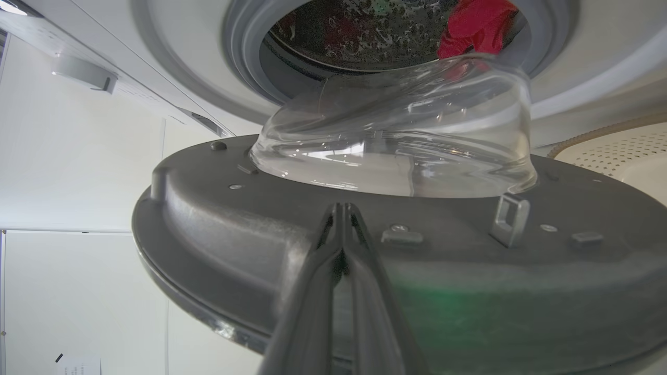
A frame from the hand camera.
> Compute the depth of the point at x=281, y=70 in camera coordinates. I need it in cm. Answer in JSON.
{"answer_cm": 30.6}
